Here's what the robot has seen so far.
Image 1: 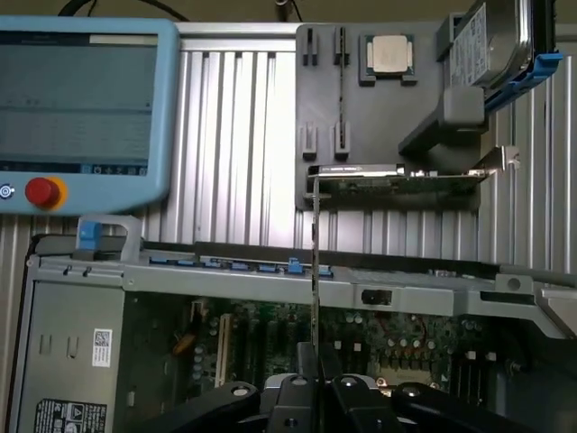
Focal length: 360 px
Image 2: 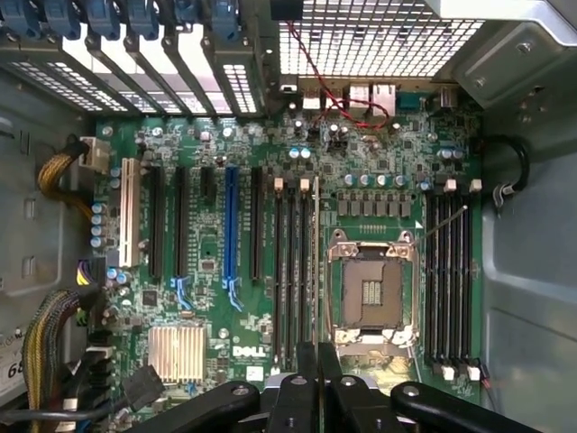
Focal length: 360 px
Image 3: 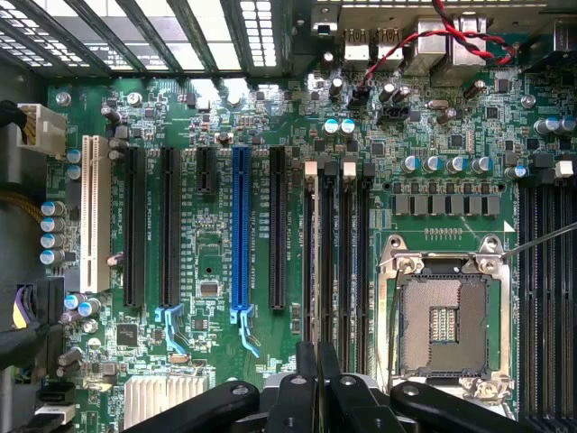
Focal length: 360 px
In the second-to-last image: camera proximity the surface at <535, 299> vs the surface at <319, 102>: the surface at <535, 299>
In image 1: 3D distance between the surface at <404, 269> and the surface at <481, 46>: 223 millimetres
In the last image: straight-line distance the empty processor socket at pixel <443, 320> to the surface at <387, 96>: 132 millimetres
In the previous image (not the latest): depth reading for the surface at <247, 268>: 292 millimetres
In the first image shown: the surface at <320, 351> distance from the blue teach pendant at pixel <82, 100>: 403 millimetres
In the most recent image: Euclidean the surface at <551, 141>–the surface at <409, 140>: 83 millimetres
